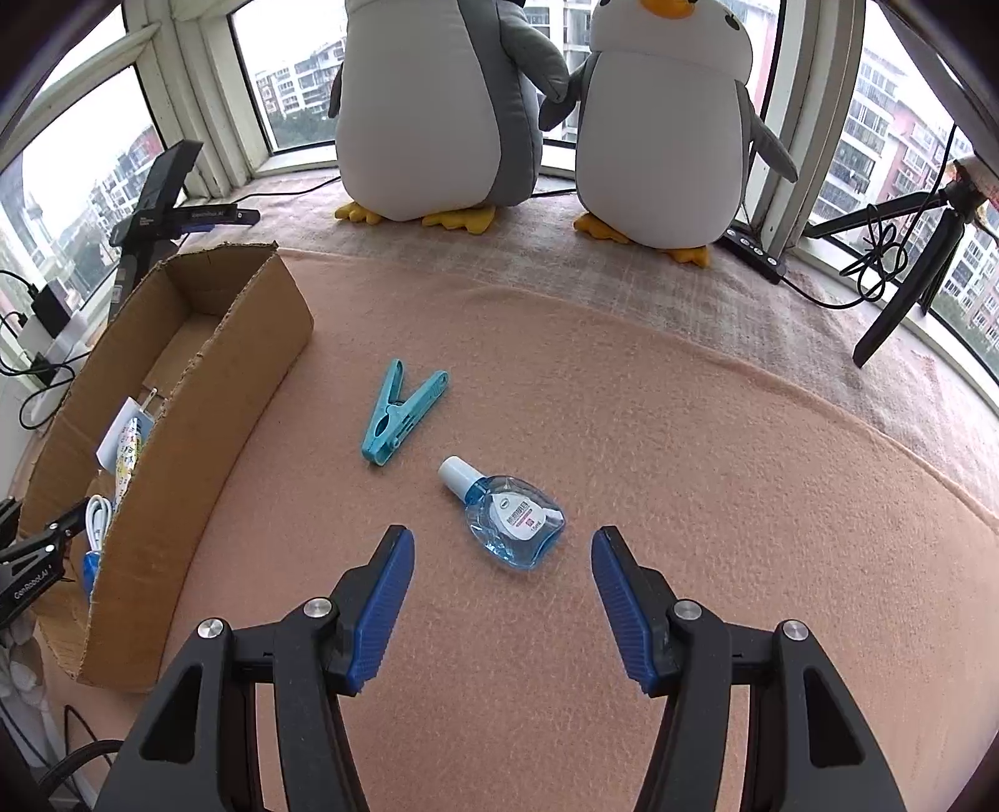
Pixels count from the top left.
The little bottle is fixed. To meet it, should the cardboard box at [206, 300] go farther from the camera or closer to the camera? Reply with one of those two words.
Closer
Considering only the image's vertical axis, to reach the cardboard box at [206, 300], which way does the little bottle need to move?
Up
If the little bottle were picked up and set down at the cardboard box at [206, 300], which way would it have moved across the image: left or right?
Left
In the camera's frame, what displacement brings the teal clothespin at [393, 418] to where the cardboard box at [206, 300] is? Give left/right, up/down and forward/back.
Left: 0.179 meters, then up: 0.096 meters, then forward: 0.050 meters
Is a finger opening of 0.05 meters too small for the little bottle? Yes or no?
No
